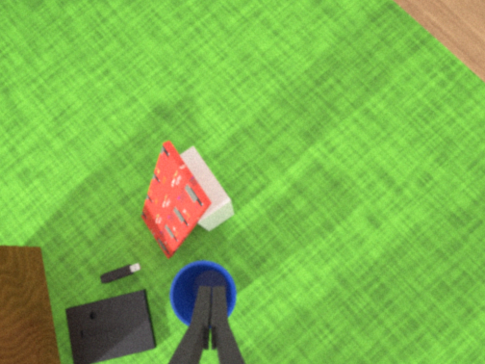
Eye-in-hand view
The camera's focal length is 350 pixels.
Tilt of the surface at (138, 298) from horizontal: 1 deg
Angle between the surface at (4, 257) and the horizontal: 90 deg
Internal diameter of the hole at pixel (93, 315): 0.4 inches
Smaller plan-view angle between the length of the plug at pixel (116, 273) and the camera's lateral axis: 20 deg
